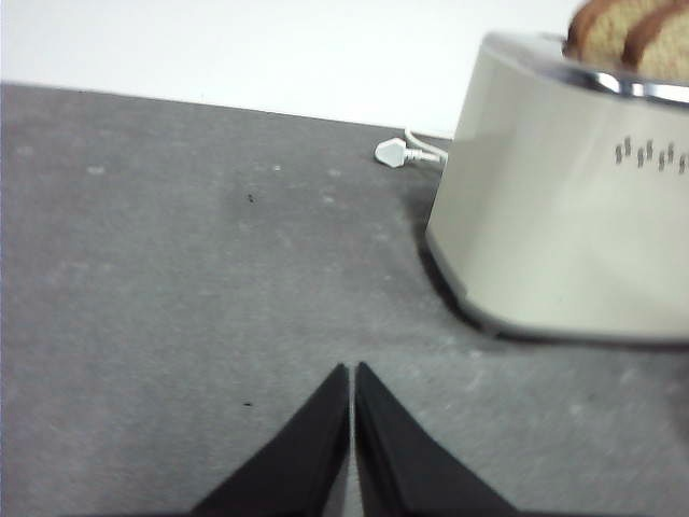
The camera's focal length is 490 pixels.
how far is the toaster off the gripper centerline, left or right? Maybe 12.4 centimetres right.
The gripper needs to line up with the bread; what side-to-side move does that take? Best guess: 18.0 centimetres right.
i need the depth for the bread The depth is 28.9 centimetres.
